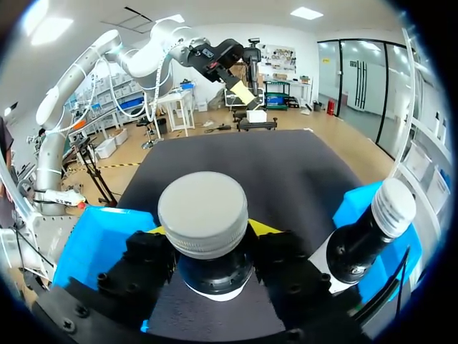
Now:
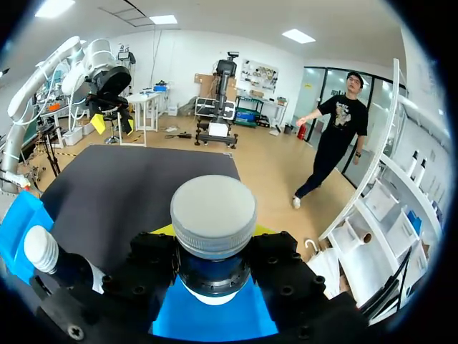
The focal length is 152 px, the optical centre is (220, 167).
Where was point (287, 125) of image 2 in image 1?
[315, 102]
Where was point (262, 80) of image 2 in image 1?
[282, 62]
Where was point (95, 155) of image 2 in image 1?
[175, 148]
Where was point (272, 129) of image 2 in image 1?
[302, 108]
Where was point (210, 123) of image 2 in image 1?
[248, 111]
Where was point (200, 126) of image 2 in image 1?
[236, 116]
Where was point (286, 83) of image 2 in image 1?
[305, 61]
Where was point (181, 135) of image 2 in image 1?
[220, 127]
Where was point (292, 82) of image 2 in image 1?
[310, 59]
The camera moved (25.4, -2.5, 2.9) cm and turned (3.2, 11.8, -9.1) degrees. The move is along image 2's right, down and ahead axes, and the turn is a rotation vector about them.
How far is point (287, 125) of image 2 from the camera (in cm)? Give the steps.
In image 1: (315, 102)
Lens distortion: too large to triangulate
Depth by eye ≈ 392.2 cm
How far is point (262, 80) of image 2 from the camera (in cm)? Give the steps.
In image 1: (282, 62)
Lens distortion: too large to triangulate
Depth by eye ≈ 368.3 cm
